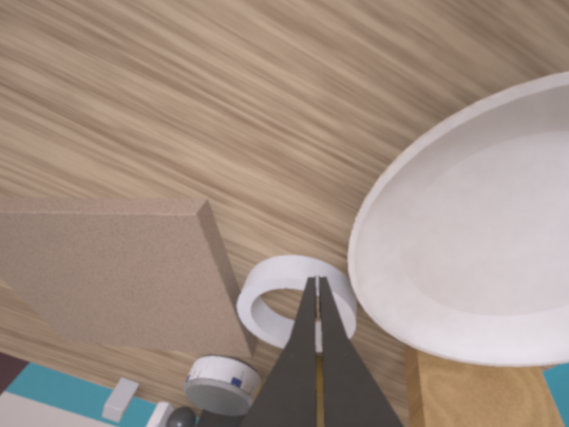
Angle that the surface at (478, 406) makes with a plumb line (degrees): 0
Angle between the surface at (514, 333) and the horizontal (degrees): 24
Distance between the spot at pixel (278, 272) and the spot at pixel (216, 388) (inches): 7.5
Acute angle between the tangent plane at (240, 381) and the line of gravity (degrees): 0
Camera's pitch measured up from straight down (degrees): 38
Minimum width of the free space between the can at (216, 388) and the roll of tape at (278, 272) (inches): 3.7
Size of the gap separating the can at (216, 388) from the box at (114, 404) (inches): 4.8
